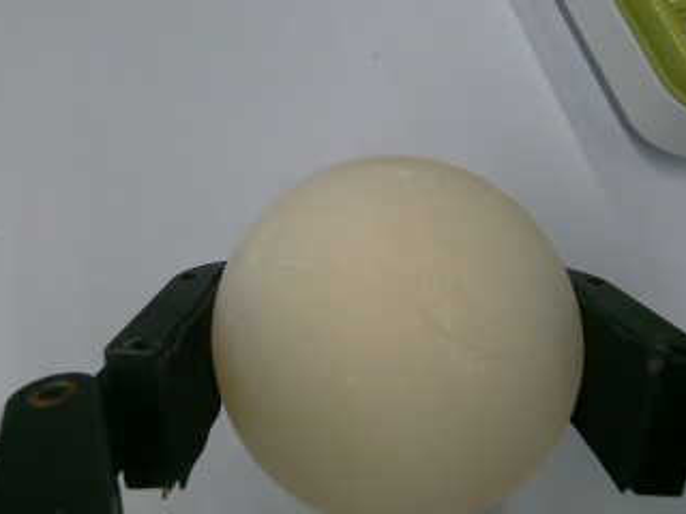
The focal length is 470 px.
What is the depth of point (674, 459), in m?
0.068
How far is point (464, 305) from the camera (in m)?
0.069
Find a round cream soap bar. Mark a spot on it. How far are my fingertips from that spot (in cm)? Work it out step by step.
Where the fingertips would meet: pixel (374, 283), depth: about 11.2 cm
Round cream soap bar: pixel (397, 328), depth: about 6.9 cm
Forward = object depth - fingertip depth = 6.9 - 11.2 = -4.3 cm
Right of the fingertips: about 0.0 cm
Down from the fingertips: about 0.4 cm
Straight-line distance = sqrt(forward^2 + right^2 + down^2) = sqrt((-4.3)^2 + 0.0^2 + 0.4^2) = 4.3 cm
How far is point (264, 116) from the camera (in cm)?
17.4
